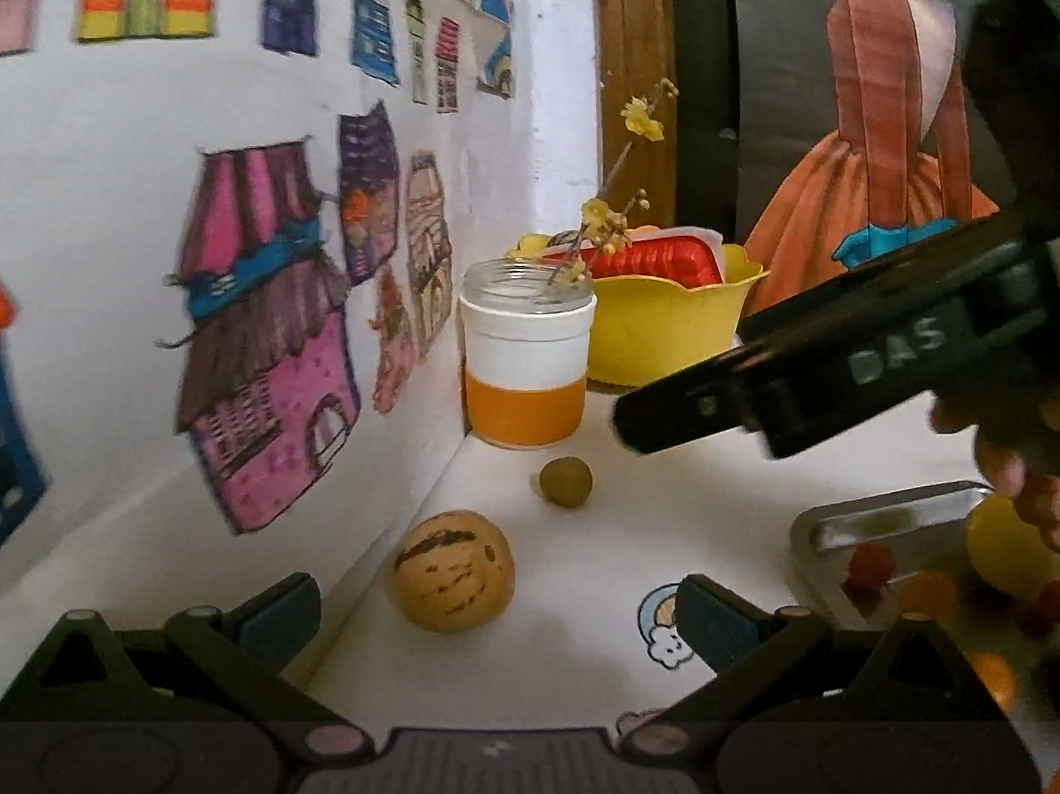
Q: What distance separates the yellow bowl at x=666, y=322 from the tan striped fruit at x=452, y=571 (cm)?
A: 24.8 cm
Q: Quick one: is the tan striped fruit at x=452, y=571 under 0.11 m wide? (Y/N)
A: Y
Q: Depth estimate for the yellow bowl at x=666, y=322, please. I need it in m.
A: 0.366 m
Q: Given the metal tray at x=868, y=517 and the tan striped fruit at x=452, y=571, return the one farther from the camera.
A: the metal tray
